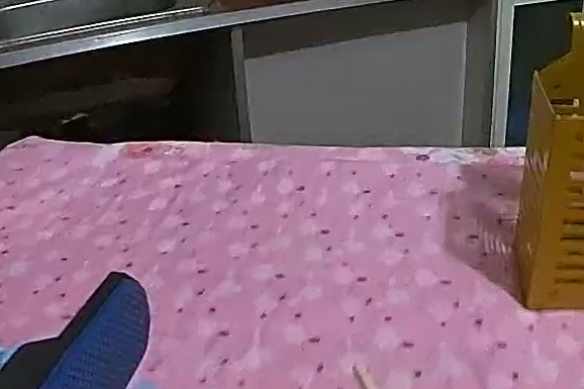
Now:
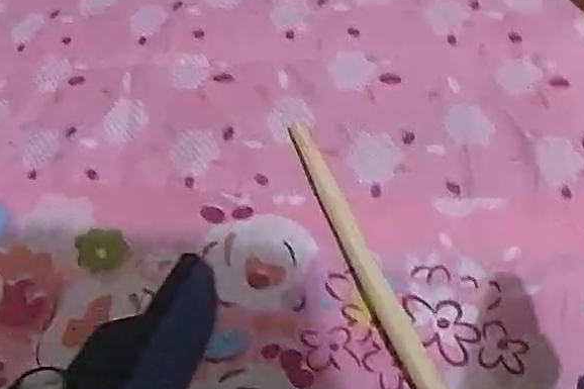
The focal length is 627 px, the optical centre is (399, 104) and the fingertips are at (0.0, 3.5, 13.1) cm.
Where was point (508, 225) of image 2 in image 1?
out of view
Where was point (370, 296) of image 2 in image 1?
out of view
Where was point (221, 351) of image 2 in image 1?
out of view
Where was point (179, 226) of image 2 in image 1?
out of view
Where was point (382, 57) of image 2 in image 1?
[404, 333]
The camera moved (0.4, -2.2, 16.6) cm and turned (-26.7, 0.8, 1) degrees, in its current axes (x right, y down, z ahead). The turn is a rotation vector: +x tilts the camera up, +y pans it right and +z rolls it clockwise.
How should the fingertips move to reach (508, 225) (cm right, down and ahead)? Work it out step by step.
Match in image 1: out of view, so can't triangulate
Estimated depth ~ 16.2 cm
Right of the camera = (x - centre x) * depth / focal length = (508 - 399) * 16.2 / 627 = 2.8 cm
Down from the camera = (y - centre y) * depth / focal length = (225 - 104) * 16.2 / 627 = 3.1 cm
Offset = (right, down, depth) - fingertips = (2.8, 3.1, 16.2) - (0.0, 3.5, 13.1) = (2.8, -0.4, 3.1) cm
Is that point where the fingertips would close? no
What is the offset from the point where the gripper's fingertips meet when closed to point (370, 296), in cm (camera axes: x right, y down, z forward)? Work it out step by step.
Match in image 1: out of view, so can't triangulate
Estimated depth ~ 14.6 cm
Right of the camera = (x - centre x) * depth / focal length = (370 - 399) * 14.6 / 627 = -0.7 cm
Down from the camera = (y - centre y) * depth / focal length = (296 - 104) * 14.6 / 627 = 4.5 cm
Offset = (right, down, depth) - fingertips = (-0.7, 4.5, 14.6) - (0.0, 3.5, 13.1) = (-0.7, 1.0, 1.5) cm
Is that point where the fingertips would close? maybe
